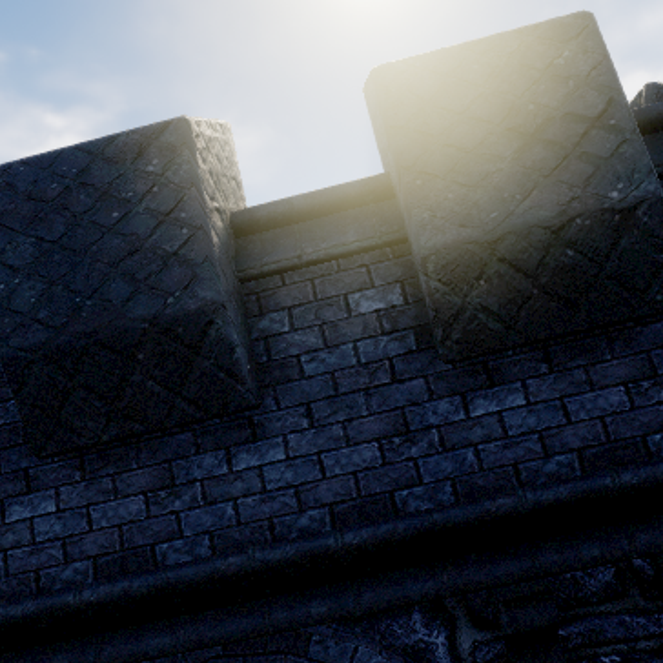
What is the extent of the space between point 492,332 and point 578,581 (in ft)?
5.84

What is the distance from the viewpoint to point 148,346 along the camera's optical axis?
340 cm

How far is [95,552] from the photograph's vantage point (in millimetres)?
3836

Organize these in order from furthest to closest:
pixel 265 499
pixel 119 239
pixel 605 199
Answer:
pixel 265 499
pixel 119 239
pixel 605 199

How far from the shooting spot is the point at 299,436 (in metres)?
3.72

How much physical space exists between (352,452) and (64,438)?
1704mm

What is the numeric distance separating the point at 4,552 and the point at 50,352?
1.39 m

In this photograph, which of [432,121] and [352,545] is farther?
[352,545]

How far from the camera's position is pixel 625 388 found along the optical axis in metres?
3.51

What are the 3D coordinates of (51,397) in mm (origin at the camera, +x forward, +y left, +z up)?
(3507, 1630, -362)

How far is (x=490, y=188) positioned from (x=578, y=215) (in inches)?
19.3

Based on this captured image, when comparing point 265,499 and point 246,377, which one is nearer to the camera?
point 246,377

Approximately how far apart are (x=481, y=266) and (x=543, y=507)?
4.64ft

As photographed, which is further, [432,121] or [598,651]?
[598,651]

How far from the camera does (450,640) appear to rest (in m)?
4.02

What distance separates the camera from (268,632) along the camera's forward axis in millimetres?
3765

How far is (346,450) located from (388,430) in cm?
28

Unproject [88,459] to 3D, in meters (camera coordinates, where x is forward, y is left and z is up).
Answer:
(3.87, 1.54, -0.78)

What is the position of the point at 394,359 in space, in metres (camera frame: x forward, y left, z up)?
(3.68, -0.39, -0.15)

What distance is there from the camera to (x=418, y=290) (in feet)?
12.1

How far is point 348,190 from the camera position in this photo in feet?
12.4

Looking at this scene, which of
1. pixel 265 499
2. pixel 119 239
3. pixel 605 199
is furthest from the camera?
pixel 265 499

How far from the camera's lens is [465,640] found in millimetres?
4014
